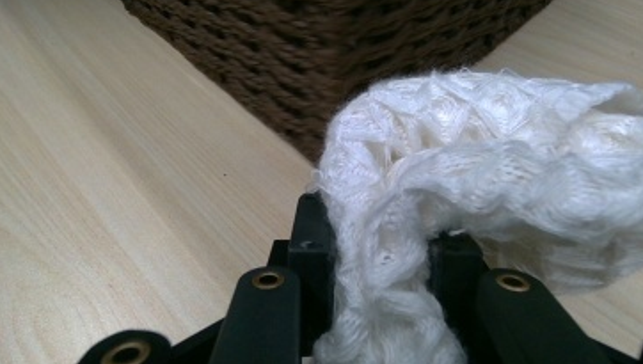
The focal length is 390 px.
Looking through the camera, pixel column 315, row 91 is about 15.3 centimetres away.
Looking through the camera, pixel column 38, row 231 is about 16.5 centimetres away.
Looking through the camera, pixel column 203, row 43 is about 20.0 centimetres away.
Looking through the camera, pixel column 624, row 100 is about 8.4 centimetres away.
Looking through the camera, pixel column 116, row 182 is about 17.9 centimetres away.
Looking through the camera, pixel column 452, row 265 is about 7.4 centimetres away.
The z-distance from the camera to pixel column 183, row 290 is 15.0 centimetres.
